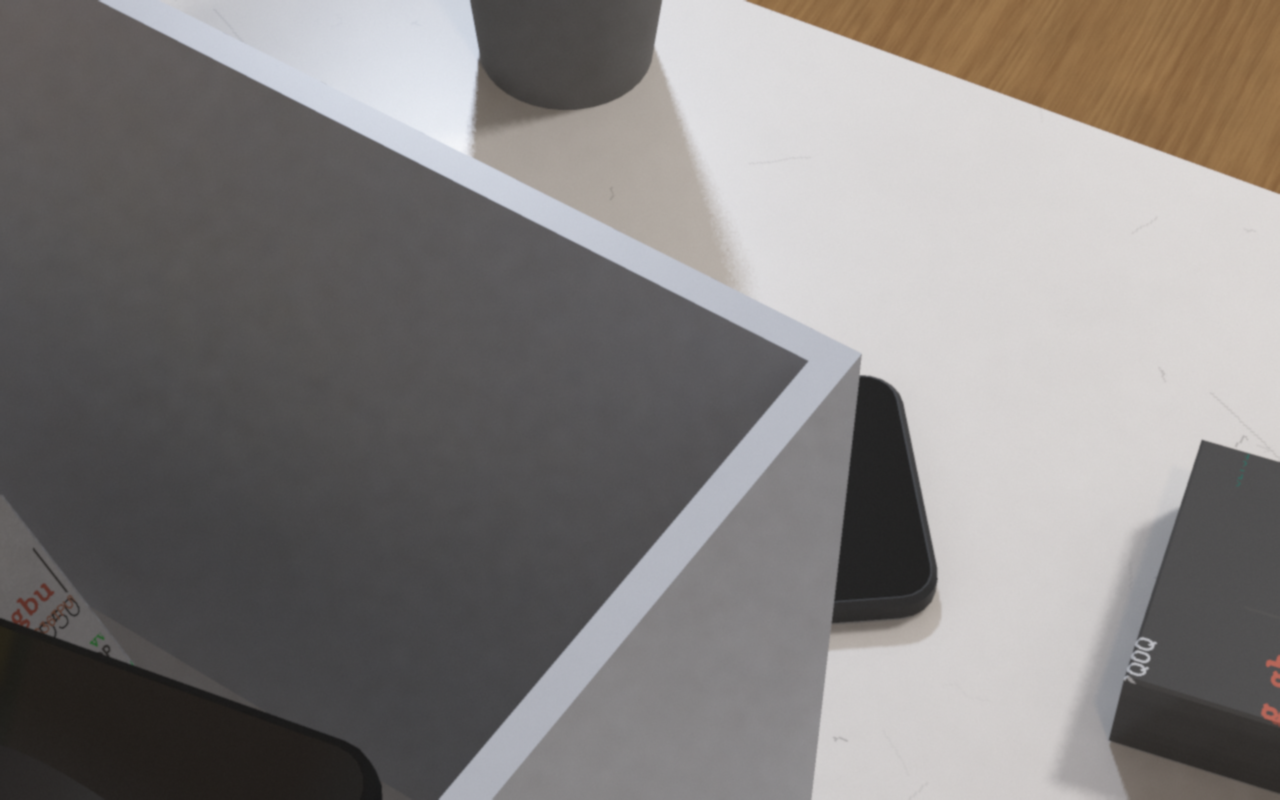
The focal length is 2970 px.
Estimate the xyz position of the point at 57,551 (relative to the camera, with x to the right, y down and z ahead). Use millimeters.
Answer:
(-140, 36, 711)

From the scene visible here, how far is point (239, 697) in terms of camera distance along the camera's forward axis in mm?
705

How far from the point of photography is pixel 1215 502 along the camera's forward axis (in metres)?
0.718

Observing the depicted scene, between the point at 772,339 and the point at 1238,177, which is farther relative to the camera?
the point at 1238,177

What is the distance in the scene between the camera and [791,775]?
57.3 centimetres

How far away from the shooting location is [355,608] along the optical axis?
0.641 meters

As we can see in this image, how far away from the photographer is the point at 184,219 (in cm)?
57.6

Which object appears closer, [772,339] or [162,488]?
[772,339]

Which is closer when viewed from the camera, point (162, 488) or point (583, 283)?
point (583, 283)

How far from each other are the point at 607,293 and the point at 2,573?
0.162 metres

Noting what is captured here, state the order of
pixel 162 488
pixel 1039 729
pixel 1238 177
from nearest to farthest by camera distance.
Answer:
pixel 162 488, pixel 1039 729, pixel 1238 177

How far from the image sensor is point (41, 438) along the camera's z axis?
676 millimetres

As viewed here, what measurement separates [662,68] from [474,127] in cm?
5.8

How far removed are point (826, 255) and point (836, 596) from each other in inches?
4.75

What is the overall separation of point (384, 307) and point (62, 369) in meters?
0.122

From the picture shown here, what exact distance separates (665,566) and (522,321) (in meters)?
0.084

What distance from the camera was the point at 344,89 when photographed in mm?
842

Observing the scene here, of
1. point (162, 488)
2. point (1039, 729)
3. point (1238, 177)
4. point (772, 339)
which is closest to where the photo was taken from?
point (772, 339)

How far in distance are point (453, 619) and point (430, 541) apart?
2.4 cm

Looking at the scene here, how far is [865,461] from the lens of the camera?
748 millimetres

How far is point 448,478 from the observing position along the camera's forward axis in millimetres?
582

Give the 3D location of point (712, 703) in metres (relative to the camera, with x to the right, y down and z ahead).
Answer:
(0.012, 0.052, 0.507)

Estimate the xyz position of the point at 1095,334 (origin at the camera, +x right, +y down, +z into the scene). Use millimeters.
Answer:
(121, -17, 787)
